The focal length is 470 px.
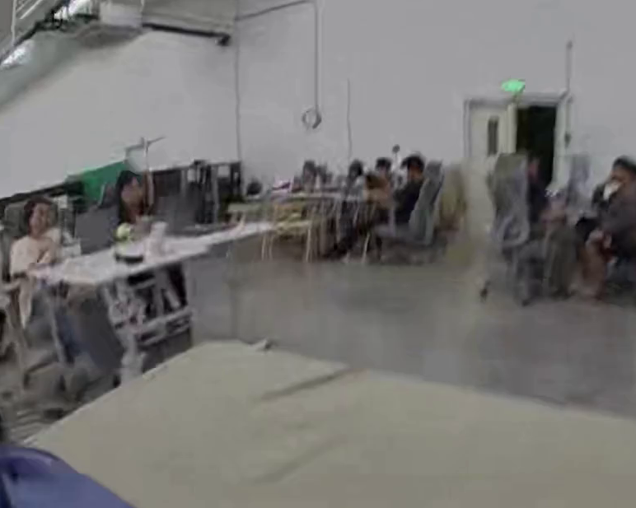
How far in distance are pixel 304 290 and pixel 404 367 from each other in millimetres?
1932

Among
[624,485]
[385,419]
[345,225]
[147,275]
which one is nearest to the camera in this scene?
[624,485]

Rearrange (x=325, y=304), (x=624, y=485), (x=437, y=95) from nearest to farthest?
(x=624, y=485) < (x=325, y=304) < (x=437, y=95)

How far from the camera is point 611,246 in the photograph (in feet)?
11.41

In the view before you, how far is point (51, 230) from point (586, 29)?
6753mm

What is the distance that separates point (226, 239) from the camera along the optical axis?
238.5 centimetres

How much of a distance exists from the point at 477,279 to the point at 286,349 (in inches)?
90.94

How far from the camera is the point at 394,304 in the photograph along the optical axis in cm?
380.4

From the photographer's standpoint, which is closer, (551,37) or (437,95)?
(551,37)

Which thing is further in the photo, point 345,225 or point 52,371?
point 345,225

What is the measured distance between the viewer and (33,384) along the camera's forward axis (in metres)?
2.64

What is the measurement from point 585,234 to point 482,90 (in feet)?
12.03

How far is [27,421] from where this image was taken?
2.16 metres

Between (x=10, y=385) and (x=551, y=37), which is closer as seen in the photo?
(x=10, y=385)

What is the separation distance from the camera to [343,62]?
25.551 ft

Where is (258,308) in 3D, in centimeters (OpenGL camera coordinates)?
(-50.9, -44.6, -395.8)

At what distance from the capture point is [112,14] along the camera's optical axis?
5739mm

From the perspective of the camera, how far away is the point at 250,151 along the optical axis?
30.109 feet

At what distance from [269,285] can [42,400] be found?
2.62 metres

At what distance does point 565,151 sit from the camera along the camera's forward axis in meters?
5.99

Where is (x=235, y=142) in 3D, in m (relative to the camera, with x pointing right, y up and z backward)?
(-1.684, 2.259, -9.367)

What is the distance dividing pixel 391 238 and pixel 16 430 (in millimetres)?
3972

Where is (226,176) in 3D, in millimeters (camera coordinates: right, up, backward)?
(-1772, 1531, -9089)
